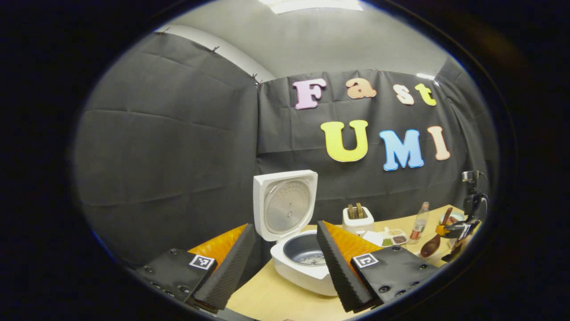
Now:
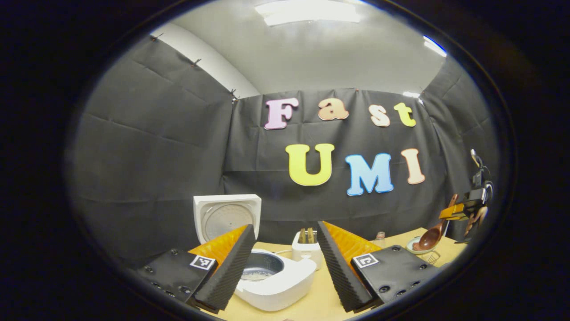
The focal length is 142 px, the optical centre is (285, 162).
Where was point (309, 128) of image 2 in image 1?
[341, 106]
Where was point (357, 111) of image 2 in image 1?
[383, 90]
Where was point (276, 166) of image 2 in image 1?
[312, 144]
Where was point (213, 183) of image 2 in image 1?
[250, 165]
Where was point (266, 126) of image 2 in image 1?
[297, 106]
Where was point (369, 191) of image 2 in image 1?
[403, 166]
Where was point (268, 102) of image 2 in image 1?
[295, 84]
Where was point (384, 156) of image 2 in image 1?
[414, 132]
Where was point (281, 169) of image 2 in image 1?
[318, 147]
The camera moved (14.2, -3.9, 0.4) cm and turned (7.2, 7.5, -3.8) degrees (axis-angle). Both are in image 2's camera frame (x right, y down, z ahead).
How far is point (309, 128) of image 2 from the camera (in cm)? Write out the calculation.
In image 1: (341, 106)
Lens distortion: too large to triangulate
Estimated depth ≈ 108.4 cm
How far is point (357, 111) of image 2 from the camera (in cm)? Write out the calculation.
In image 1: (383, 90)
Lens distortion: too large to triangulate
Estimated depth ≈ 101.2 cm
